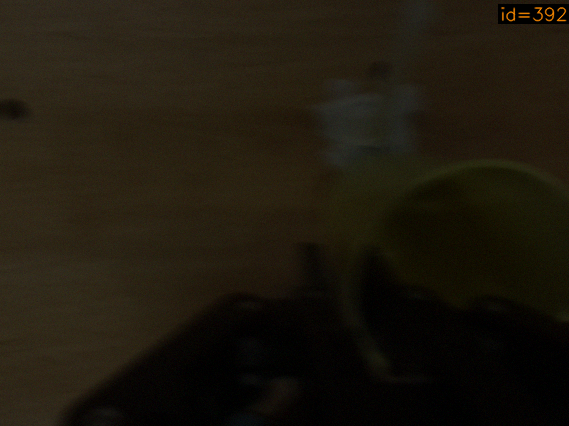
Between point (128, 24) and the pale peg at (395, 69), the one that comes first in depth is the pale peg at (395, 69).
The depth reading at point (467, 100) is 0.214m.
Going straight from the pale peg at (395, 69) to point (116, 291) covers 0.156m.
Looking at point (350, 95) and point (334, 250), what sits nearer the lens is point (334, 250).
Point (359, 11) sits 0.195m from the camera.
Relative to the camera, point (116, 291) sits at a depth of 0.214m.
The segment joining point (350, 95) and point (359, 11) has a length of 0.033m.
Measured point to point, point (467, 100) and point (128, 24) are 0.148m apart.
